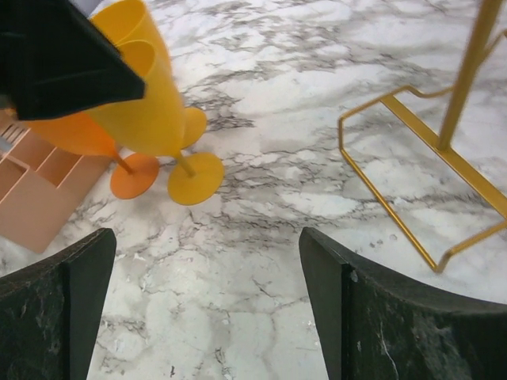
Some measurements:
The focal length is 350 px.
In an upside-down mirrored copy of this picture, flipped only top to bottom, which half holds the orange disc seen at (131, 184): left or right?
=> left
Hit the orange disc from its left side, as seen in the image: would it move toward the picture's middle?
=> yes
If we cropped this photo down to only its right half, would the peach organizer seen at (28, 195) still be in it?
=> no
